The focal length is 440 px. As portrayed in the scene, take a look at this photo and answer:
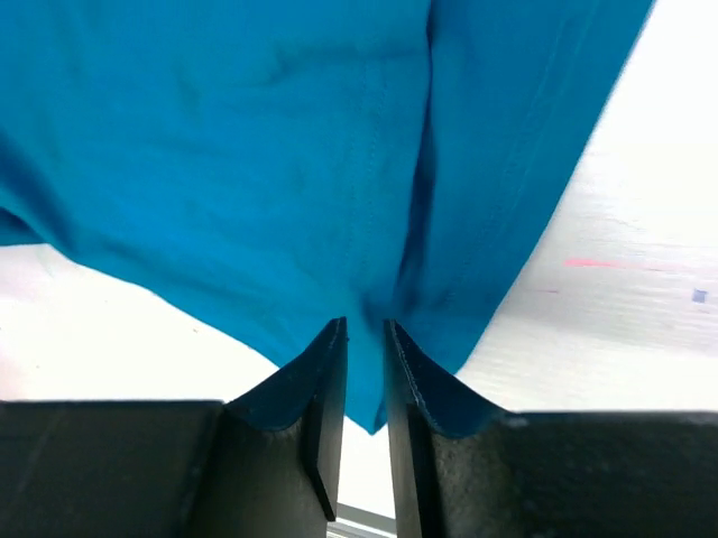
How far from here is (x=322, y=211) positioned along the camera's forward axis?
157mm

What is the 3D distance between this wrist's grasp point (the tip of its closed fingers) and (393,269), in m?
0.02

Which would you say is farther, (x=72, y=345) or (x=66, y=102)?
(x=72, y=345)

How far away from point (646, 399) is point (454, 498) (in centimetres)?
14.5

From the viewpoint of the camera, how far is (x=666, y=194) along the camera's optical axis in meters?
0.12

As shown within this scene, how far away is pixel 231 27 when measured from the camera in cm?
13.4

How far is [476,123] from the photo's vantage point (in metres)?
0.12

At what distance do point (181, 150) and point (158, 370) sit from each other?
5.78 inches

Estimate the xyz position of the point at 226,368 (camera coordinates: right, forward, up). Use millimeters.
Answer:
(-75, 233, -49)

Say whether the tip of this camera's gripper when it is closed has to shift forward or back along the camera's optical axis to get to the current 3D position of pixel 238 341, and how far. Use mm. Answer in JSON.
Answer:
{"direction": "forward", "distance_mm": 69}

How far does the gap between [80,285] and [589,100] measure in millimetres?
258

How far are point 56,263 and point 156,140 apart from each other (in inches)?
4.85

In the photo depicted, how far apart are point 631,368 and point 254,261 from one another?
146 millimetres

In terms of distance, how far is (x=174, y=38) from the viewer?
14.2cm

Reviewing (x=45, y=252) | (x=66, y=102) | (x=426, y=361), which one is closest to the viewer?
(x=426, y=361)

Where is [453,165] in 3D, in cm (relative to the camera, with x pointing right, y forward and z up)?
(2.5, 13.1, 3.3)

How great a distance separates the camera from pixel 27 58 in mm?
169

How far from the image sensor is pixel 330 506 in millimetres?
86

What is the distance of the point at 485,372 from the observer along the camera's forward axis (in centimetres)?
17.5

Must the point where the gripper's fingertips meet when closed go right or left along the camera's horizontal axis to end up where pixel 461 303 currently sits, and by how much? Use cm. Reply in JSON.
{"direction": "right", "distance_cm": 3.5}

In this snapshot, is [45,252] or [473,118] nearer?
[473,118]

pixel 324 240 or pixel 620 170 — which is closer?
pixel 620 170

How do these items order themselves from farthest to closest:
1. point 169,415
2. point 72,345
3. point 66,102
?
point 72,345
point 66,102
point 169,415

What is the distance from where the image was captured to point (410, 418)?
69 mm

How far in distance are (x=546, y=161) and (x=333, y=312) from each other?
9.8 centimetres

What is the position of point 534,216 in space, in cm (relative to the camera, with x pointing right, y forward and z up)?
(5.1, 13.4, 1.8)

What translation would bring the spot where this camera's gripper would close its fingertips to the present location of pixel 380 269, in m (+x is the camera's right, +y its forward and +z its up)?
(0.006, 0.011, 0.020)
